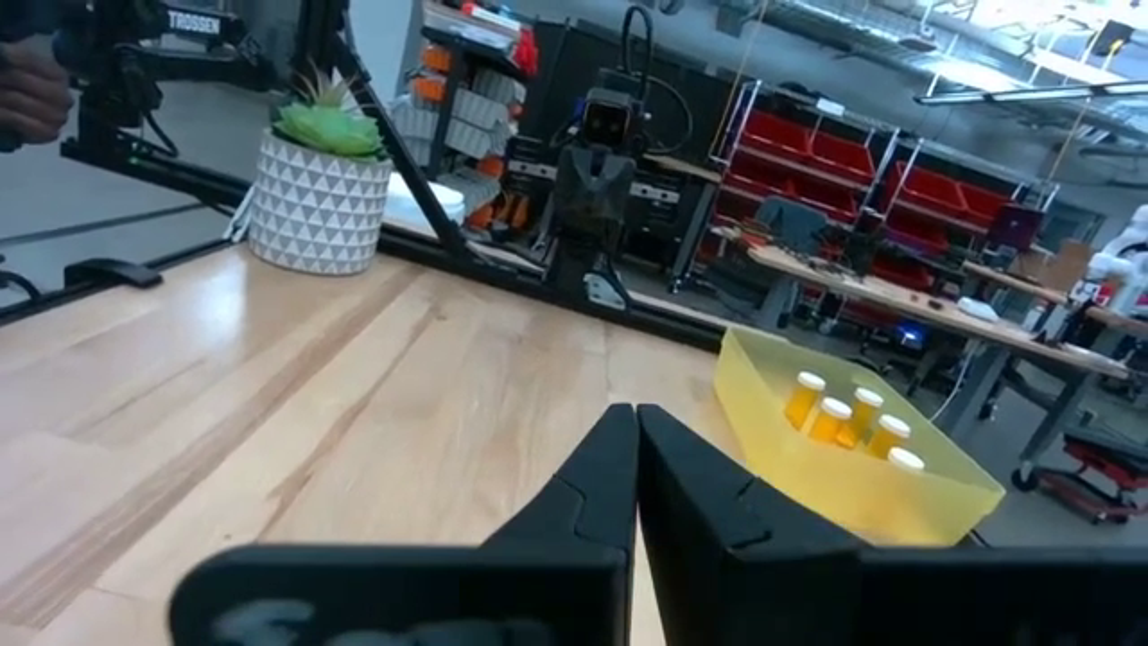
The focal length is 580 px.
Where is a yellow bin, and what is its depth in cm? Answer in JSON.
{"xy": [861, 471], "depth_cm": 44.3}
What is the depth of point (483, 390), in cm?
49.3
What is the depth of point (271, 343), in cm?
45.4
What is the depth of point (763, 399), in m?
0.510
